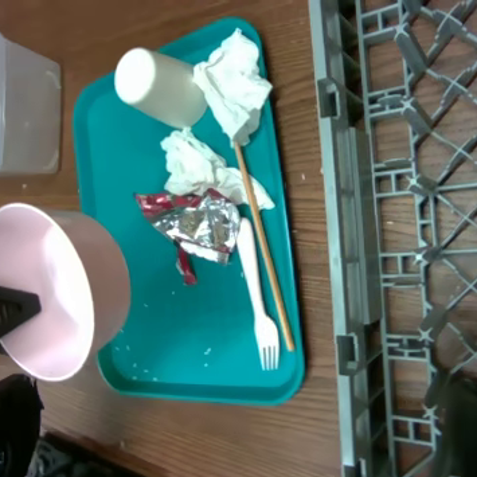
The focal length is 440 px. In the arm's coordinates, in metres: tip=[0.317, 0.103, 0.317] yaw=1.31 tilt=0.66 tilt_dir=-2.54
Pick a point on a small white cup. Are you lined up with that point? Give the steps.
Small white cup: pixel (155, 86)
Going straight down, the gripper lands at: (434, 275)
Offset right in the image ≈ -0.252 m
Offset up in the image ≈ 0.181 m
Image right, in the arm's axes = (cos(yaw), sin(yaw)) = (cos(1.31), sin(1.31)) = (0.258, 0.966)
Image up, in the arm's axes = (-sin(yaw), cos(yaw)) = (-0.966, 0.258)
Move = offset right × image right + offset up × image up = -0.252 × (0.258, 0.966) + 0.181 × (-0.966, 0.258) = (-0.240, -0.197) m
Target = tip + move = (0.317, 0.103) + (-0.240, -0.197) = (0.077, -0.094) m
Distance to move = √((-0.240)² + (-0.197)²) = 0.310 m
Lined up (within 0.02 m)? 0.310 ≥ 0.02, so no
